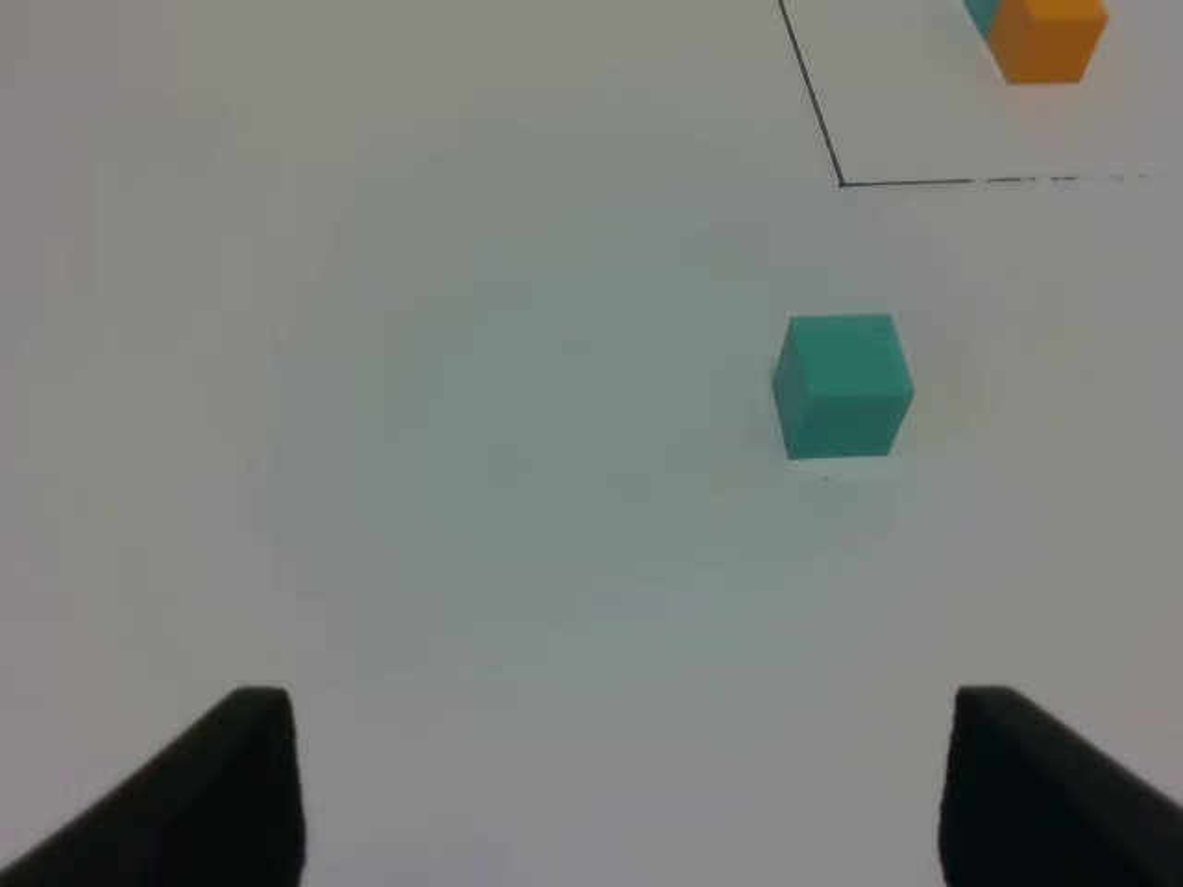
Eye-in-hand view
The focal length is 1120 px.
### Ignore everything else; how wide is the teal block?
About 5.6 cm

### Along the viewing direction, how far away is the teal block?
About 40.9 cm

